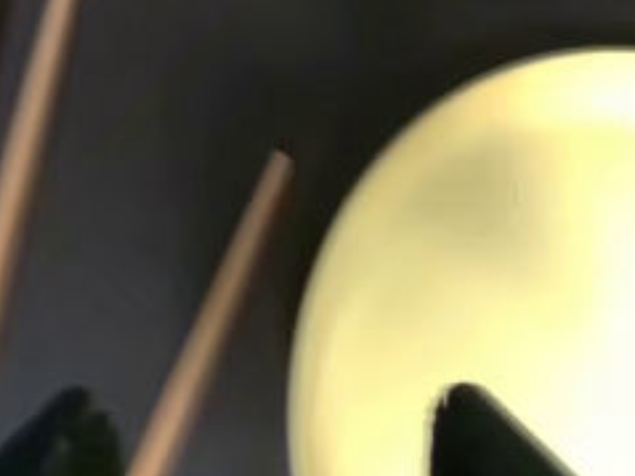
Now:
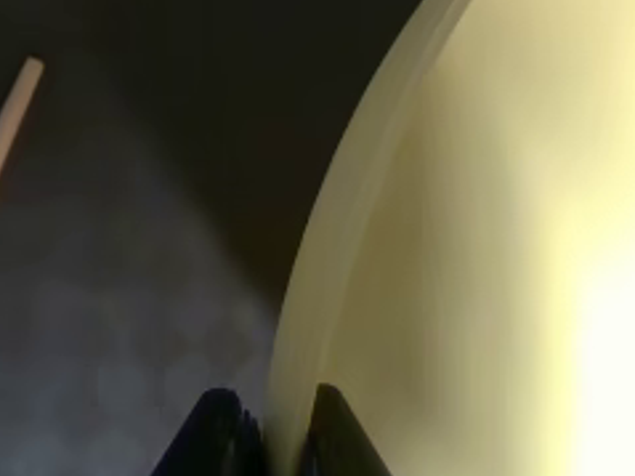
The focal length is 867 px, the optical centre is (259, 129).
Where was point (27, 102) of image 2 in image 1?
[274, 192]
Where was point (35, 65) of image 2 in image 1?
[281, 158]
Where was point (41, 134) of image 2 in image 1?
[291, 220]
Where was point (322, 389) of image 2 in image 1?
on the gripper
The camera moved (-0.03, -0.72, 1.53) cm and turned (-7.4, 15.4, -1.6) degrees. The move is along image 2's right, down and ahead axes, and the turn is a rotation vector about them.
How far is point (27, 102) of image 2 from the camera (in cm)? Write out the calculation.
In image 1: (274, 192)
Lens distortion: small
With the camera's turn undone = (274, 192) rotated by (7.4, -15.4, 1.6) degrees = (36, 76)
Shift in y = 76 − 102 = -26 px
Pixels from centre = 76 − 129 = -53 px
Depth = (focal length × move down − pixels from centre × move ahead) ÷ shift = (867 × (-0.72) − (-53) × 1.53) ÷ (-26) = (-624.24 − (-81.09)) ÷ (-26) = -543.15 ÷ (-26) = 20.9 cm
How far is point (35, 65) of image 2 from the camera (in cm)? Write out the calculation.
In image 1: (281, 158)
Lens distortion: small
With the camera's turn undone = (281, 158) rotated by (7.4, -15.4, 1.6) degrees = (44, 42)
Shift in y = 42 − 65 = -23 px
Pixels from centre = 42 − 129 = -87 px
Depth = (focal length × move down − pixels from centre × move ahead) ÷ shift = (867 × (-0.72) − (-87) × 1.53) ÷ (-23) = (-624.24 − (-133.11)) ÷ (-23) = -491.13 ÷ (-23) = 21.4 cm
